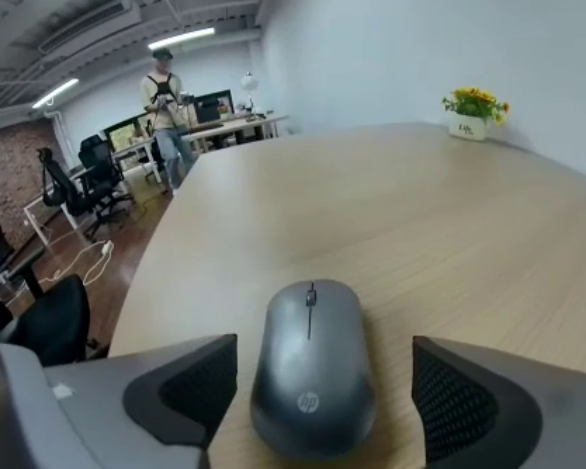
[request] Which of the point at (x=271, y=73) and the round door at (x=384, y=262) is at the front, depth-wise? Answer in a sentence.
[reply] No round door in view, so I can't say.
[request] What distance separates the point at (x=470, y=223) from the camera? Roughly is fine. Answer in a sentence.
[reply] It's 190 millimetres away.
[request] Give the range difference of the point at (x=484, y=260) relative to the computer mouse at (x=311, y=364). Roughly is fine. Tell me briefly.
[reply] By about 67 millimetres.
